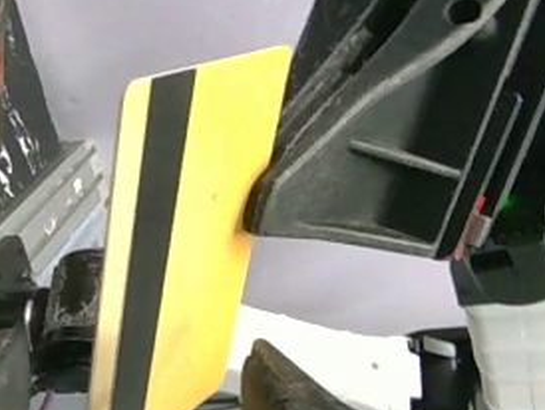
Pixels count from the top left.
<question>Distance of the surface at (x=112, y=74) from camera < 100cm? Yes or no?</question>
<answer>Yes</answer>
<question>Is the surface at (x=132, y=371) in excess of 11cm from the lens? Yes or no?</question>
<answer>Yes</answer>
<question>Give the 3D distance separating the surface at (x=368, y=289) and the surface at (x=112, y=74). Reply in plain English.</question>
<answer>34.1cm</answer>
